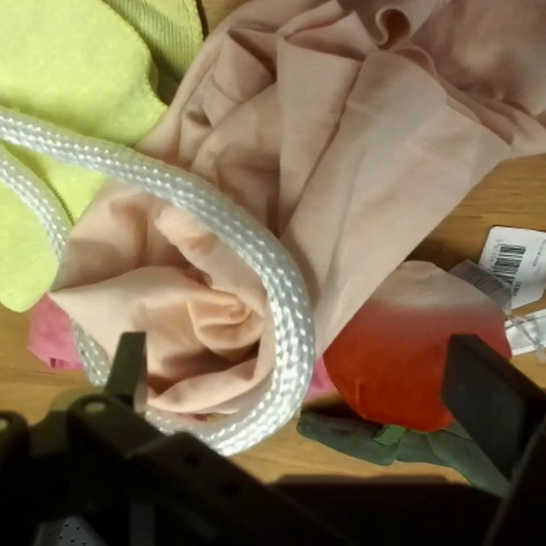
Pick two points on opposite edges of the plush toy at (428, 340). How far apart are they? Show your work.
Actual span: about 7.8 cm
Opposite edges: (361, 416), (475, 288)
Span in the image = sqrt((475 - 361)^2 + (416 - 288)^2) = 171 px
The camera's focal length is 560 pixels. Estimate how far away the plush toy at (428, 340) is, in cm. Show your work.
Distance = focal length * actual span / span in the image = 560 * 7.8 / 171 = 25.5 cm
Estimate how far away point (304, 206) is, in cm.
19.2
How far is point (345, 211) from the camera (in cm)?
19.3
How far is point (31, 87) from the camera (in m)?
0.254
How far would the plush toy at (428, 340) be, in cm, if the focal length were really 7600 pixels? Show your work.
Distance = focal length * actual span / span in the image = 7600 * 7.8 / 171 = 346.7 cm
